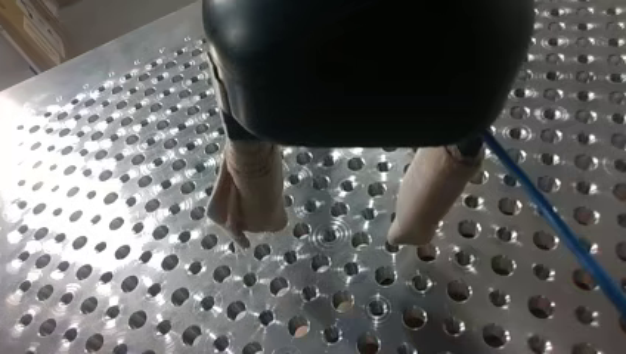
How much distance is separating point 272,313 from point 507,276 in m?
0.092

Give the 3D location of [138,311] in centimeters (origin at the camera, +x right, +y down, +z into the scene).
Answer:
(-7.8, 5.3, 19.6)

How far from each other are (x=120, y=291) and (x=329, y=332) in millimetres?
100

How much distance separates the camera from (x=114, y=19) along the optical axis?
1.929 m

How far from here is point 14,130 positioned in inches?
12.13

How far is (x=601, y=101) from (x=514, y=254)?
95 millimetres

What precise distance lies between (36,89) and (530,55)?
338 millimetres

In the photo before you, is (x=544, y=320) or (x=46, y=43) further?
(x=46, y=43)

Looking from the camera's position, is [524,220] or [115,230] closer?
[524,220]

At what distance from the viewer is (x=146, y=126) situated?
277mm

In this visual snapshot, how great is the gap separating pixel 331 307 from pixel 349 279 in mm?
14

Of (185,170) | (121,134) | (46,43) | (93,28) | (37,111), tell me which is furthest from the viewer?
(93,28)

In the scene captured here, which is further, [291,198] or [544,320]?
[291,198]

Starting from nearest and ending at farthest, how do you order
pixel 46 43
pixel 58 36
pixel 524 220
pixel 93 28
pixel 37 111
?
pixel 524 220, pixel 37 111, pixel 46 43, pixel 58 36, pixel 93 28

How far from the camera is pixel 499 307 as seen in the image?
0.163 metres

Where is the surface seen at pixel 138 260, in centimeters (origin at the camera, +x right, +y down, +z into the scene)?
(-8.5, 3.3, 21.4)

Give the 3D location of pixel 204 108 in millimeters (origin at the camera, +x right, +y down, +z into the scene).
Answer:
(-70, -51, 275)

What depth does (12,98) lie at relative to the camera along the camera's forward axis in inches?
13.24

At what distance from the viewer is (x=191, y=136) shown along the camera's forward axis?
10.31 inches

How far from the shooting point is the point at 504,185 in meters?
0.194

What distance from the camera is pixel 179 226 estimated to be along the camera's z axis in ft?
0.725

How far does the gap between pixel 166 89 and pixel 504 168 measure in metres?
0.215

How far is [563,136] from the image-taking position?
0.667 feet
